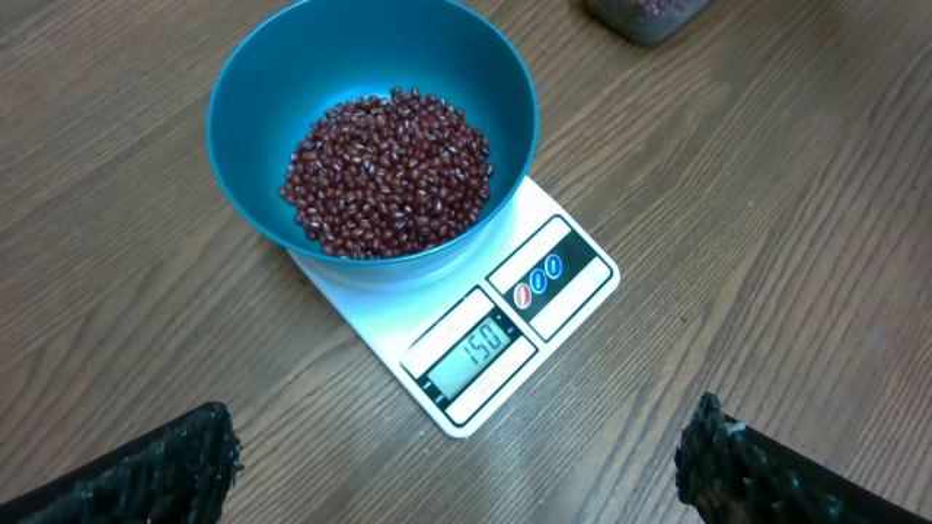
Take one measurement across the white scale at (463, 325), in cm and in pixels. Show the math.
Physical size ≈ 15.1 cm
Opposite edges: (374, 350), (549, 196)
Size in the image = √((549 - 374)² + (350 - 196)²) = 233 px
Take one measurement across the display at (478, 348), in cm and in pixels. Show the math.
Physical size ≈ 5.3 cm
Opposite edges: (437, 388), (501, 327)
Size in the image = √((501 - 437)² + (388 - 327)²) = 88 px
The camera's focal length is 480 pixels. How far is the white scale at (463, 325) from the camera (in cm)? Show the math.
Depth = focal length · physical size / size in the image = 480 · 15.1 / 233 = 31.1 cm
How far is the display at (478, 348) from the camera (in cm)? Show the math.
Depth = focal length · physical size / size in the image = 480 · 5.3 / 88 = 28.9 cm
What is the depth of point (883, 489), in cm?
28.8
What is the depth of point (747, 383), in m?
0.305
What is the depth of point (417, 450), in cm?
28.3
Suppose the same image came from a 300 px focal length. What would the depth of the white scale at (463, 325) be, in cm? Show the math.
Depth = focal length · physical size / size in the image = 300 · 15.1 / 233 = 19.4 cm
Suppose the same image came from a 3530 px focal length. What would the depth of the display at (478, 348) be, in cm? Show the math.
Depth = focal length · physical size / size in the image = 3530 · 5.3 / 88 = 212.6 cm
